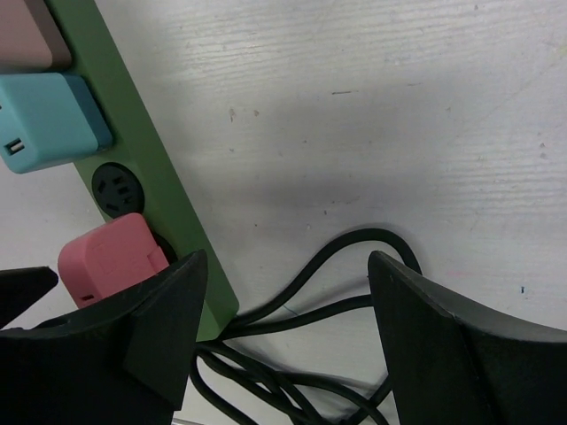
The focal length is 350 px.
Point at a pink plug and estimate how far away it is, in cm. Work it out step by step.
Pixel: (117, 256)
Edge pixels: (64, 282), (152, 238)
Apparent size = √((152 − 64)² + (282 − 238)²) = 98 px
Actual size ≈ 5.0 cm
Distance from the camera = focal length × actual size ÷ apparent size = 350 × 5.0 ÷ 98 = 17.9 cm
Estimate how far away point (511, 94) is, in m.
0.15
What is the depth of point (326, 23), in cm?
16.5
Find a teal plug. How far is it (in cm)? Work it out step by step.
Pixel: (54, 126)
Edge pixels: (53, 74), (57, 165)
Apparent size = √((57 − 53)² + (165 − 74)²) = 91 px
Actual size ≈ 4.4 cm
Distance from the camera = focal length × actual size ÷ apparent size = 350 × 4.4 ÷ 91 = 16.9 cm
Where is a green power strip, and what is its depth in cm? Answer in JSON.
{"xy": [138, 150], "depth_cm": 20.0}
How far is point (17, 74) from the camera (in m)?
0.15
